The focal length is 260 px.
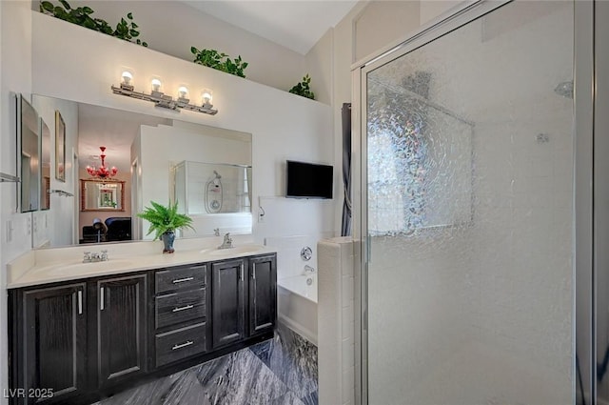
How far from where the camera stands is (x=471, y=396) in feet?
3.95

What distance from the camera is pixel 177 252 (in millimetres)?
2439

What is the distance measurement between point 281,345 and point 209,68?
279 centimetres

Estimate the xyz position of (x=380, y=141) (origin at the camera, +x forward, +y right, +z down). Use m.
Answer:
(1.40, 0.40, -0.32)

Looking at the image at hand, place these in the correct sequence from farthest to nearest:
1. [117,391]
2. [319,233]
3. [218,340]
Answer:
[319,233] > [218,340] > [117,391]

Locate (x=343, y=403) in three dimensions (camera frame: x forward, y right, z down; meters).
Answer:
(1.40, 0.21, 1.06)

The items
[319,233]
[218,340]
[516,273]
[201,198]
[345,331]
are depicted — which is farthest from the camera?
[319,233]

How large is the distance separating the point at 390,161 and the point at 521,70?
60 centimetres

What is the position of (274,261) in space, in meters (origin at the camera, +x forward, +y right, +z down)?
(2.55, -0.29, 0.57)

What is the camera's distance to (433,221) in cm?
121

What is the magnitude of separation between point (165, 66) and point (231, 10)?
1194mm

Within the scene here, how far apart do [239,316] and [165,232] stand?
0.98m

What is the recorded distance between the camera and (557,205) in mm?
898

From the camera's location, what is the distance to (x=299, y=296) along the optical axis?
2.58 meters

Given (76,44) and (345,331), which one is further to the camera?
(76,44)

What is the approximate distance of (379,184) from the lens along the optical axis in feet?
4.58

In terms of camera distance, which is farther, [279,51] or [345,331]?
[279,51]

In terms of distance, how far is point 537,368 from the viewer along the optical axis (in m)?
1.03

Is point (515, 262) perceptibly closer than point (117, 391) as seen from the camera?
Yes

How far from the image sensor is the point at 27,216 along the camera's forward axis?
1.73 meters

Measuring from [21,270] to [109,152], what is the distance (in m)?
1.05

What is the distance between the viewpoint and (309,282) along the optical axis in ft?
10.8

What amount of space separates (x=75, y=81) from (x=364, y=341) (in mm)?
2756
